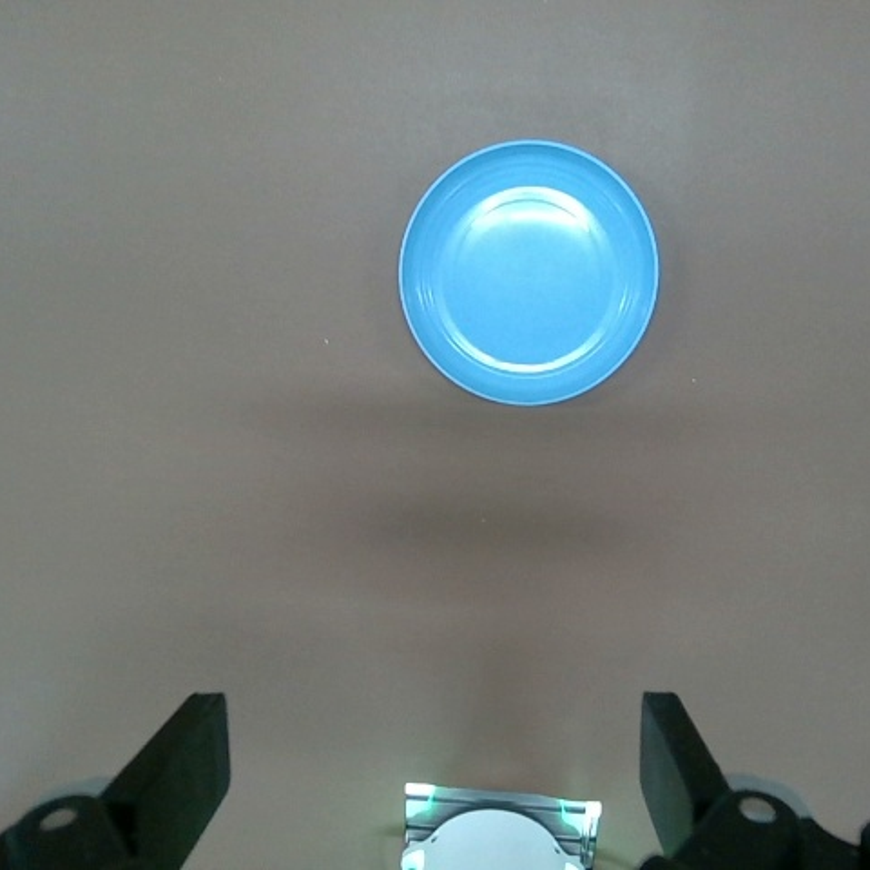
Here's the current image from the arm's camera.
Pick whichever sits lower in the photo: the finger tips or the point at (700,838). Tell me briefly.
The point at (700,838) is lower in the photo.

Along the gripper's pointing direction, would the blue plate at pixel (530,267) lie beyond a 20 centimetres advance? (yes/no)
yes

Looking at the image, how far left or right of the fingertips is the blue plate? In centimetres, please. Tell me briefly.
4.8 centimetres right.

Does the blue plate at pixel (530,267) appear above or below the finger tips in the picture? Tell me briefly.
In the picture, the blue plate at pixel (530,267) is above the finger tips.

